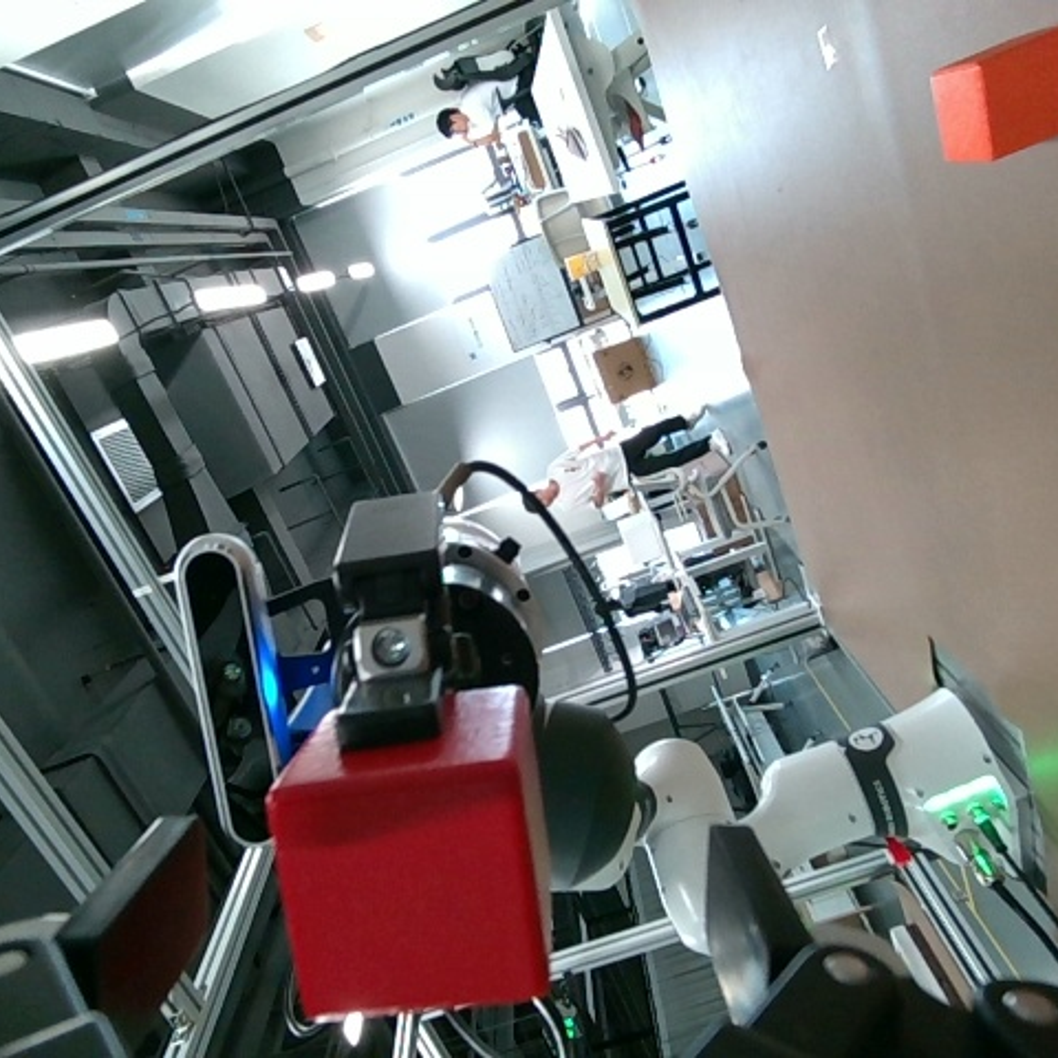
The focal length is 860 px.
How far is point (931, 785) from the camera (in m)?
0.912
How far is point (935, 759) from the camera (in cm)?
91.5
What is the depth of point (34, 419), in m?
1.423
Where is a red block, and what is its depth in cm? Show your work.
Location: (1008, 98)
Edges: (996, 47), (1028, 146)
Size in the image = √((1028 - 996)² + (146 - 47)²) = 104 px
True size ≈ 5.1 cm
Depth = focal length · true size / size in the image = 860 · 5.1 / 104 = 42.2 cm
